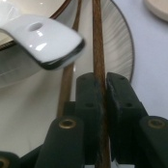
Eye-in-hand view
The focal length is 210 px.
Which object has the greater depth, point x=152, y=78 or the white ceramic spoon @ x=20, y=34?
Point x=152, y=78

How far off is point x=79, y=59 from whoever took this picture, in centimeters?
16.4 cm

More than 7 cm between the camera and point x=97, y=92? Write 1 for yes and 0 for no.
1

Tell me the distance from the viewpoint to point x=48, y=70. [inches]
2.5 in

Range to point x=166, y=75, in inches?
6.6 in

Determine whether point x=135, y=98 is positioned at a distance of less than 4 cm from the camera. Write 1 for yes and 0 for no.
0

